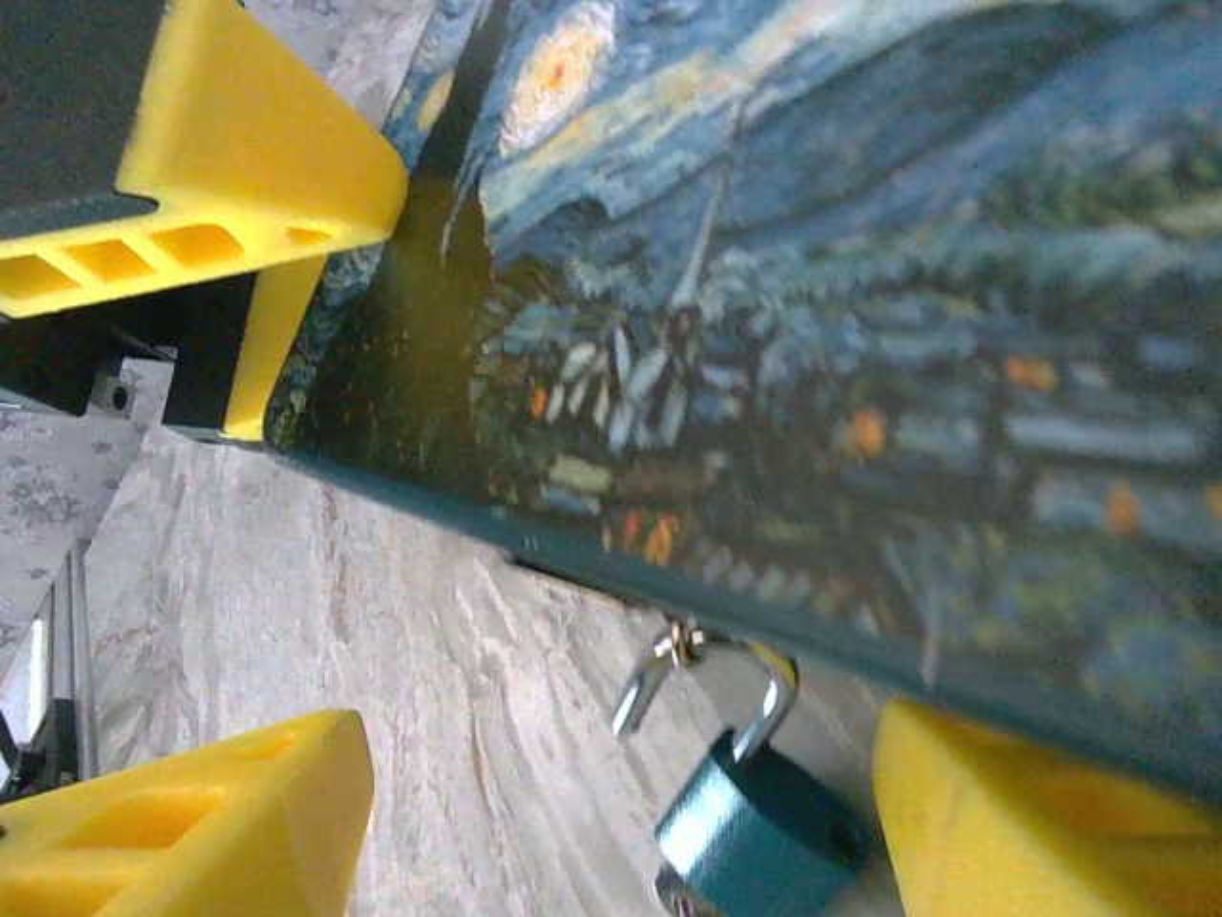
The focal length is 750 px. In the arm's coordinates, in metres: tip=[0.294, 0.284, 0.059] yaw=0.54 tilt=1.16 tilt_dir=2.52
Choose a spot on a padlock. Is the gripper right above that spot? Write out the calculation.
Padlock: at (757, 839)
Where the gripper would land: (728, 763)
Error right in the picture ≈ 0.002 m
Error up in the picture ≈ -0.010 m
Picture right, in the arm's axes = (cos(yaw), sin(yaw)) = (cos(0.54), sin(0.54)) = (0.858, 0.514)
Picture up, in the arm's axes = (-sin(yaw), cos(yaw)) = (-0.514, 0.858)
Move = error right × picture right + error up × picture up = 0.002 × (0.858, 0.514) + (-0.010) × (-0.514, 0.858) = (0.007, -0.008) m
Target = tip + move = (0.294, 0.284) + (0.007, -0.008) = (0.301, 0.276) m
Length of the move = √(0.007² + (-0.008)²) = 0.011 m
Lined up (within 0.02 m)? 0.011 < 0.02, so yes
